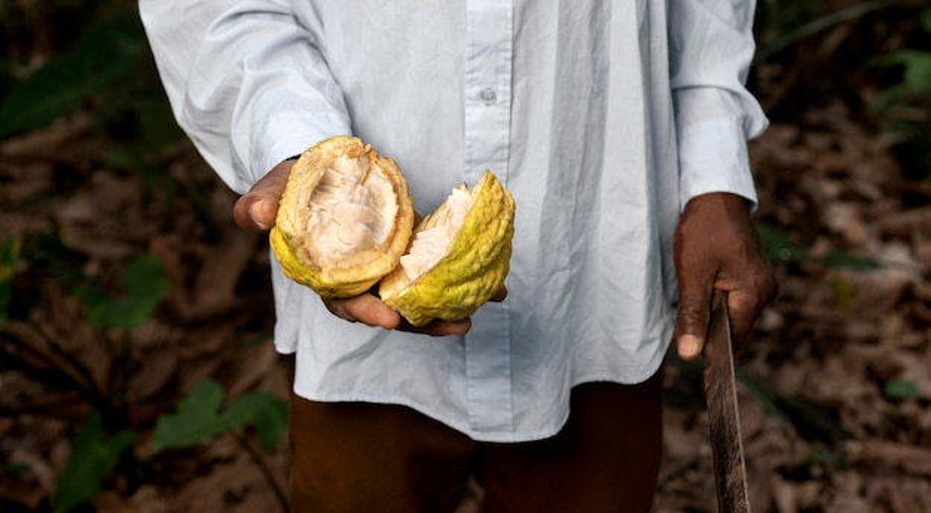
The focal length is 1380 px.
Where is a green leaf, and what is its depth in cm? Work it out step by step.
Location: (217, 423)
Opposite edges: (156, 424), (286, 411)
Apparent size = sqrt((286 - 156)^2 + (424 - 411)^2) = 131 px
Actual size: about 12.2 cm
Distance from the camera = focal length * actual size / apparent size = 1380 * 12.2 / 131 = 128.5 cm
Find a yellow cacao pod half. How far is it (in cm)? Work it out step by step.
Location: (342, 217)
Opposite edges: (323, 296), (360, 140)
Apparent size = sqrt((360 - 323)^2 + (296 - 140)^2) = 160 px
Actual size: about 9.6 cm
Distance from the camera = focal length * actual size / apparent size = 1380 * 9.6 / 160 = 82.8 cm
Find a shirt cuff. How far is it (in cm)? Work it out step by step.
Location: (714, 161)
Opposite edges: (701, 121), (751, 210)
Apparent size = sqrt((751 - 701)^2 + (210 - 121)^2) = 102 px
Actual size: about 7.2 cm
Distance from the camera = focal length * actual size / apparent size = 1380 * 7.2 / 102 = 97.4 cm
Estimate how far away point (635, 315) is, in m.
0.962
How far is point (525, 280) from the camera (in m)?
0.928
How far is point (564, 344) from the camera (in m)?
0.954
